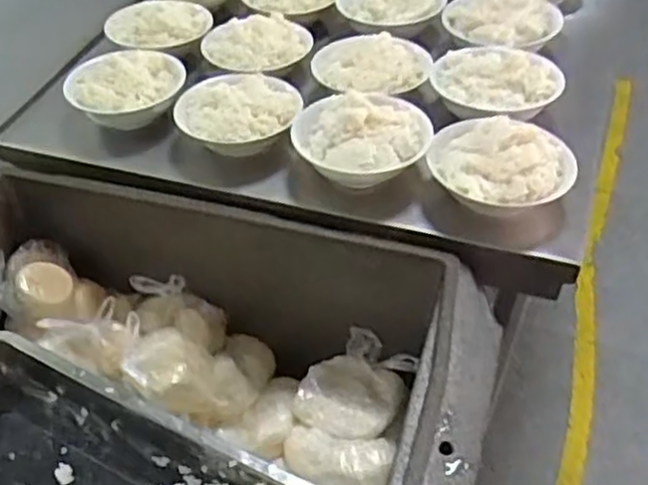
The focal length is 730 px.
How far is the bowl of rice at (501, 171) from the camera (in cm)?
87.7
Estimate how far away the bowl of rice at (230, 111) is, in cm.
100.3
